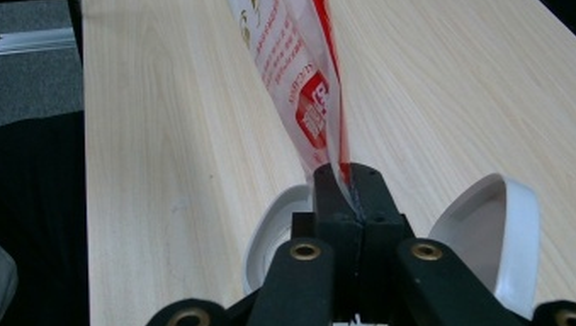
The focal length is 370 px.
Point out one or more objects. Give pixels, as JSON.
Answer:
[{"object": "packet", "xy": [299, 60]}]

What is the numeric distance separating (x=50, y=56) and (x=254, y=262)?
4.517 feet

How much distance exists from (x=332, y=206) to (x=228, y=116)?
28.7cm

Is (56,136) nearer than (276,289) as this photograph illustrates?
No

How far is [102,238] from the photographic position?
0.292 metres

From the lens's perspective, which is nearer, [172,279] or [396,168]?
[172,279]

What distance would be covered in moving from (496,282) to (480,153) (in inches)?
11.28

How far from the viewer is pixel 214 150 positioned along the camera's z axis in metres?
0.341

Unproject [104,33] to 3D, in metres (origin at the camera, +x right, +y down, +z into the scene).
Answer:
(-0.200, -0.142, 0.419)

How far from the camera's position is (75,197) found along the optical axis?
402 mm

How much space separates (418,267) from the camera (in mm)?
67

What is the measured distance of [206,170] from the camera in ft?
1.079

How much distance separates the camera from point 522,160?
351 mm

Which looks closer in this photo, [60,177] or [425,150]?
[425,150]

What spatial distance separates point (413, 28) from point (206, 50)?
0.254 meters

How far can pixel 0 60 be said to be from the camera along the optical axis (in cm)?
124.7

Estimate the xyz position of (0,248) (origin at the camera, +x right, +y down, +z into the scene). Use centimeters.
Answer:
(-26.1, 7.8, 34.9)

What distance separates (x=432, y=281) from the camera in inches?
2.48
